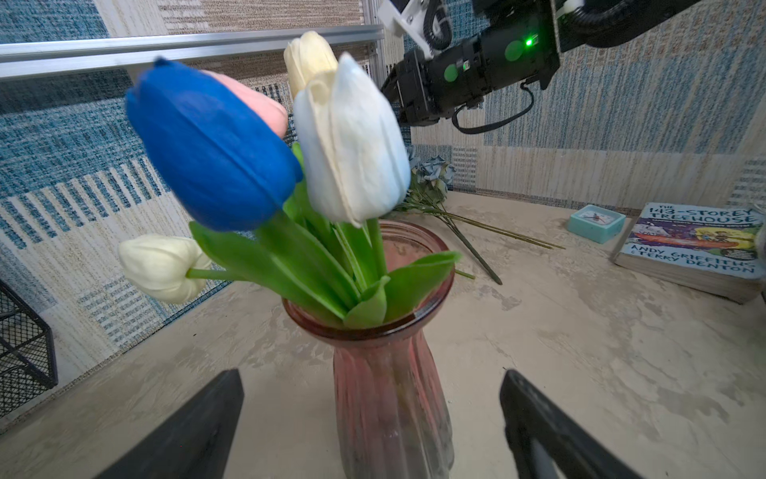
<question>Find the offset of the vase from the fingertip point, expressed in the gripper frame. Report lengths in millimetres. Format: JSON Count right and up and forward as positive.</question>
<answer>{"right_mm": 17, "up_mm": -90, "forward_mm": 43}</answer>
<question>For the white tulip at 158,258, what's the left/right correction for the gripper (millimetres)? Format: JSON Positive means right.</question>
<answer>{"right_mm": -104}</answer>
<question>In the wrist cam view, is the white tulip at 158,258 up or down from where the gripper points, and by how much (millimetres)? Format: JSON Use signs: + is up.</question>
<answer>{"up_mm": 16}</answer>
